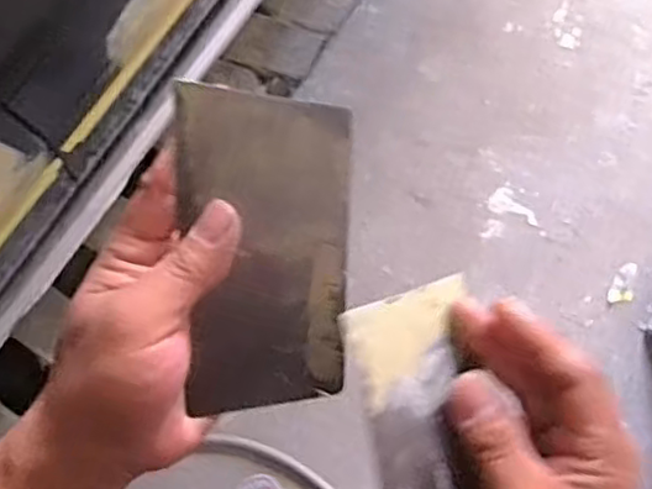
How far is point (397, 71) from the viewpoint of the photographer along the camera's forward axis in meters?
1.493

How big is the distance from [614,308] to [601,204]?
0.184 meters

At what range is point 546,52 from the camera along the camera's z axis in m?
1.490

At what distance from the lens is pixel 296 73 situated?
1500mm

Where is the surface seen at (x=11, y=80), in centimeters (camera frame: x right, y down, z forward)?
(-32.9, -17.1, 82.8)

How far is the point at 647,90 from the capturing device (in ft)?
4.763

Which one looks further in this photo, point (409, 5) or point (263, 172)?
point (409, 5)

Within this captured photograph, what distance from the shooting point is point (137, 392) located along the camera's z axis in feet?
0.948

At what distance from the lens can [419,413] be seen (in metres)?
0.324

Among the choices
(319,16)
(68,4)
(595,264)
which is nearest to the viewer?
(68,4)

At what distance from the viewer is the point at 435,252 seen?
1400 mm

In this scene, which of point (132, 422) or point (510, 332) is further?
point (510, 332)

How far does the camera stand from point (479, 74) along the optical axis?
148.9 cm

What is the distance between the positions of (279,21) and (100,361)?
52.46 inches

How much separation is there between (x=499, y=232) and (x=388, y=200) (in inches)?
7.96

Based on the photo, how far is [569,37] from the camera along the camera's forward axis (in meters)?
1.493

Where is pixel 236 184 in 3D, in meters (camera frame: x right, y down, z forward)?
(-0.036, -0.024, 0.316)

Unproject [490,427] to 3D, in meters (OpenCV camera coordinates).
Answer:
(0.067, 0.075, 0.325)

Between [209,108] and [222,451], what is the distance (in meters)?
1.117

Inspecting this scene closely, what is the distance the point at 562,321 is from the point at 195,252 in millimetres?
1172

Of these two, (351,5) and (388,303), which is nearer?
(388,303)

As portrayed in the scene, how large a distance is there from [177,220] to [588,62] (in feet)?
4.351

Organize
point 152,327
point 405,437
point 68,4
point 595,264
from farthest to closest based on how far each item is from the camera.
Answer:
point 595,264 > point 68,4 > point 405,437 > point 152,327
